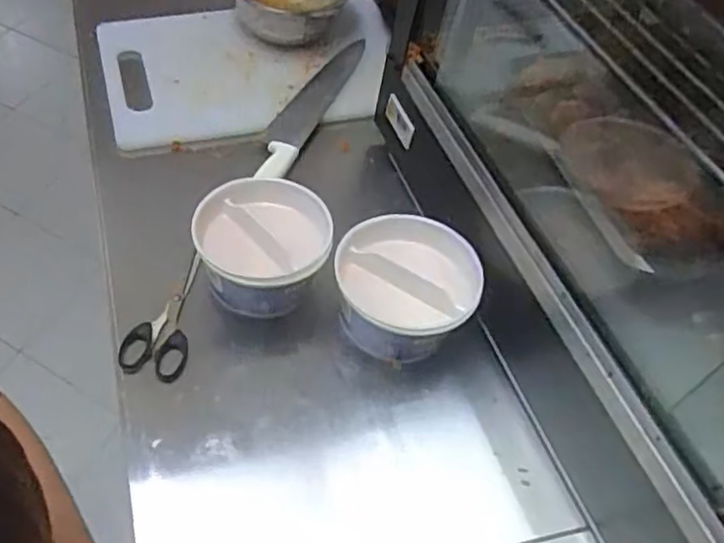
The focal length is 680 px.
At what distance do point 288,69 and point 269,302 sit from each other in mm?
359

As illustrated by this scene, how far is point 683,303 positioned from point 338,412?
0.286 metres

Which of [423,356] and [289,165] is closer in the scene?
[423,356]

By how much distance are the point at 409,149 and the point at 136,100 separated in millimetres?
343

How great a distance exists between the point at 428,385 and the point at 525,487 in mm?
112

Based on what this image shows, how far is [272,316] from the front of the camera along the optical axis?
25.54 inches

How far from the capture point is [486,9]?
0.746 m

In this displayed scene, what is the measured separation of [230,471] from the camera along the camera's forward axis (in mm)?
556

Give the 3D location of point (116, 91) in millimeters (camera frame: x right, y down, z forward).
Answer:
(-331, -244, 873)

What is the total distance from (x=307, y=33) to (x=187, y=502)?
0.601 m

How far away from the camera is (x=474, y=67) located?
0.775m

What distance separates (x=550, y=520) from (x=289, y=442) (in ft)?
0.704

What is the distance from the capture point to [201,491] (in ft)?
1.775

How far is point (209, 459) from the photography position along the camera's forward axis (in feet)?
1.831

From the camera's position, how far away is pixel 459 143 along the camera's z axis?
65.3cm

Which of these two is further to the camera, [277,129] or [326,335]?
[277,129]

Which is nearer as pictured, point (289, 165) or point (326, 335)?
point (326, 335)

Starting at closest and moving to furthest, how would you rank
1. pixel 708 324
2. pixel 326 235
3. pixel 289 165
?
pixel 708 324
pixel 326 235
pixel 289 165

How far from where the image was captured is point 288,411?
59.8 centimetres

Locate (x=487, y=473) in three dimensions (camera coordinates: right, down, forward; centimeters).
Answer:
(10.1, 16.7, 59.0)

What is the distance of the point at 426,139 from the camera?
27.71 inches

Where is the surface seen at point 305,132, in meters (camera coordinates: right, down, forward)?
(-0.067, -0.163, 0.789)

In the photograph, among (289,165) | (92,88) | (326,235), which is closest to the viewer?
(326,235)
